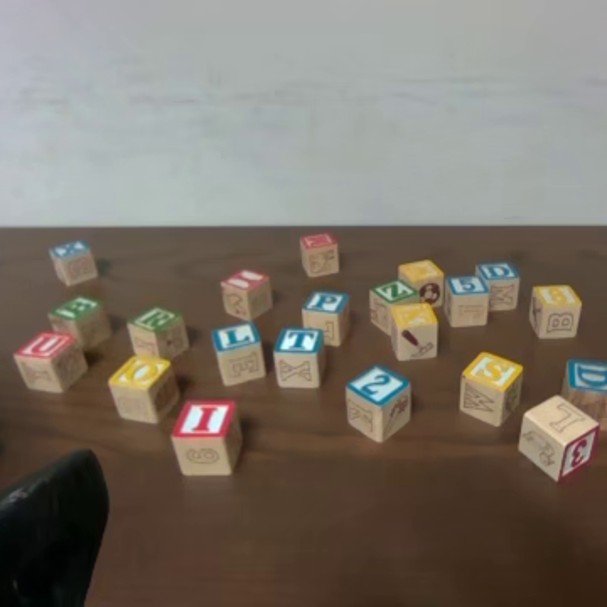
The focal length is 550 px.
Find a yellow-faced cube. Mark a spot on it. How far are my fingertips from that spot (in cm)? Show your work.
Where the fingertips would meet: at (375, 501), depth ≈ 9.5 cm
Yellow-faced cube: at (489, 397), depth ≈ 34.0 cm
Ahead = object depth − fingertip depth = 34.0 − 9.5 = 24.5 cm
Right of the fingertips ≈ 7.0 cm
Down from the fingertips ≈ 2.5 cm
Straight-line distance = √(ahead² + right² + down²) = √(24.5² + 7.0² + 2.5²) = 25.6 cm
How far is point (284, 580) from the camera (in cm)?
26.1
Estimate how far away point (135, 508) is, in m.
0.299
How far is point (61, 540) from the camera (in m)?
0.080
